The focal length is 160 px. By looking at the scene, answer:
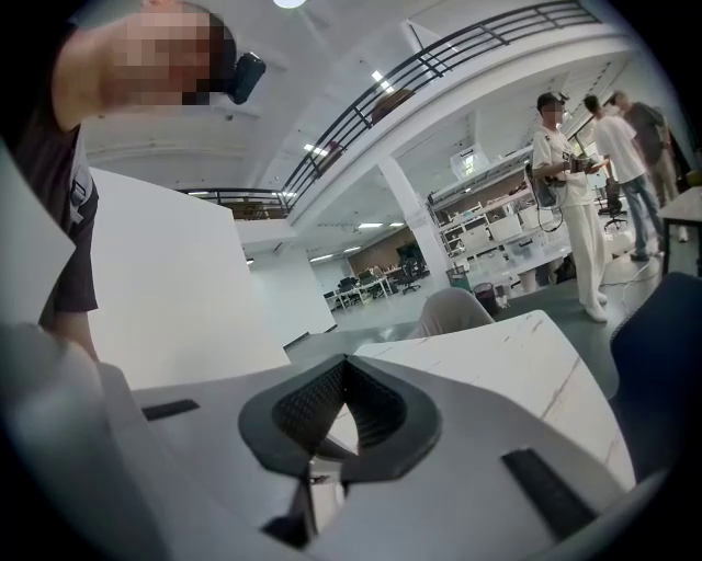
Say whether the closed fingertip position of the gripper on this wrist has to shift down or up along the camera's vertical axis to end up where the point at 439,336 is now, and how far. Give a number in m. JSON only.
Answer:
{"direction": "down", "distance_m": 0.158}

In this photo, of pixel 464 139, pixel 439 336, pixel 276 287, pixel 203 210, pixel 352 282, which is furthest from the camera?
pixel 352 282

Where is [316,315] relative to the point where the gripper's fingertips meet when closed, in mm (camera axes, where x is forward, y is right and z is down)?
(4566, -978, 1034)

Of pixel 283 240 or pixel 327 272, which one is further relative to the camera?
pixel 327 272

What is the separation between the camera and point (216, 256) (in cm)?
106.5

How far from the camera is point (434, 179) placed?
3.496 metres

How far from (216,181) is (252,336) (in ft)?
18.676

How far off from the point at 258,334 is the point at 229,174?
5.507 metres

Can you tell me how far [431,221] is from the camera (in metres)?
1.905

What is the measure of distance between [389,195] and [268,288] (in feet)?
12.555

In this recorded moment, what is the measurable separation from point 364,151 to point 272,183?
4.889 meters

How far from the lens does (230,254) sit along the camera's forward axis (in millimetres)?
1169

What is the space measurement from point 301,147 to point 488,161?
5308 millimetres

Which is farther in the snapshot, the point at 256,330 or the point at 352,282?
the point at 352,282

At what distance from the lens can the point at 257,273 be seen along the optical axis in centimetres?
389.4

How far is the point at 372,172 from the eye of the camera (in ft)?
7.456

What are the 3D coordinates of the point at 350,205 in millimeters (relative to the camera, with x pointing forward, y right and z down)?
(3518, -2, -1609)

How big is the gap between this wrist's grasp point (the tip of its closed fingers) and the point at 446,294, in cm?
81.9

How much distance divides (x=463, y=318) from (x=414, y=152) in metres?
2.888

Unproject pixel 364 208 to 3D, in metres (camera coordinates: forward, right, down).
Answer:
(4.020, 0.360, -1.750)

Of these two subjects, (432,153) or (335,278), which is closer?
(432,153)

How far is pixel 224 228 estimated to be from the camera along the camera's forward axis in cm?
118.6

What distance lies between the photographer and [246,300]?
114.1 centimetres

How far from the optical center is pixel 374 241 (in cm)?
623.5

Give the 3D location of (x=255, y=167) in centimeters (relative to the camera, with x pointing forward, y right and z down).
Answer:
(406.4, -288.9, -335.0)

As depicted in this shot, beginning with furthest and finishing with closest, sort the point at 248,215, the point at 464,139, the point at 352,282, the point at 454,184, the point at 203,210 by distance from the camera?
the point at 352,282, the point at 248,215, the point at 464,139, the point at 454,184, the point at 203,210

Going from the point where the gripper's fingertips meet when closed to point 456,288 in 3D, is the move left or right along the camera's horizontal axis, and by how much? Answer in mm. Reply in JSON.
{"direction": "right", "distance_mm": 522}
